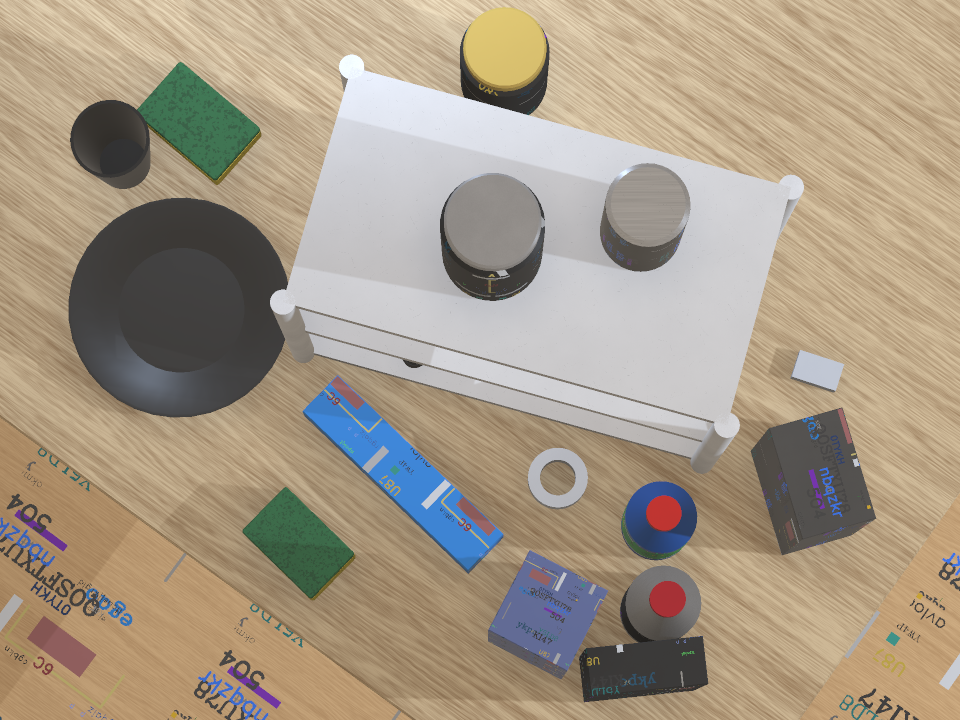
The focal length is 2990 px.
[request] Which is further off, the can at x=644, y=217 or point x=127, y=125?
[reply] I'd go with point x=127, y=125.
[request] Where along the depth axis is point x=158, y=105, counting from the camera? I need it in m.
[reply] Its depth is about 2.7 m.
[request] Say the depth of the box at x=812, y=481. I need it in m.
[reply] Estimated at 2.5 m.
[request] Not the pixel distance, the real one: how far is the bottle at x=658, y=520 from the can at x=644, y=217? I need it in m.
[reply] roughly 0.3 m
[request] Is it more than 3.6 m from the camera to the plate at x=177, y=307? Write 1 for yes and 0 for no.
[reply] 0
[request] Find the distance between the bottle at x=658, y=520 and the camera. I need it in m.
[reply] Close to 2.6 m.
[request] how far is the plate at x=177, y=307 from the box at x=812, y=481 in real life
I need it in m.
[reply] I'd say 0.6 m.
